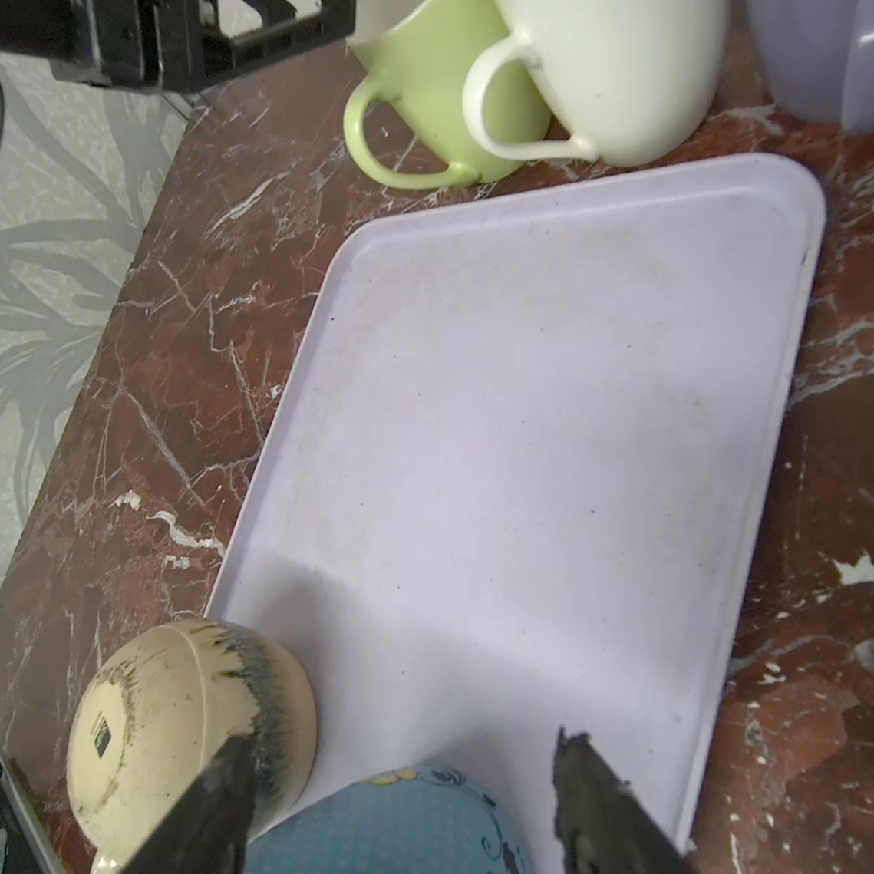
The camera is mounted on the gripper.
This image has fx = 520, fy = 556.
hey, in this photo is the white mug seen at x=624, y=62 on the left or right side of the green mug seen at x=419, y=46?
Right.
Which way do you shift the gripper sideways to widen the gap between it and the tray seen at x=490, y=551?
Left.
If the blue mug seen at x=409, y=845 were pushed to the tray seen at x=490, y=551, would it move closer to the viewer or farther from the viewer?
Farther.
Toward which side of the frame must the white mug seen at x=624, y=62 be moved to get to the blue mug seen at x=409, y=845? Say left or right.
Left.
In the frame, which way do you look from the green mug seen at x=419, y=46 to find the tray seen at x=490, y=551: down or up?
Down.
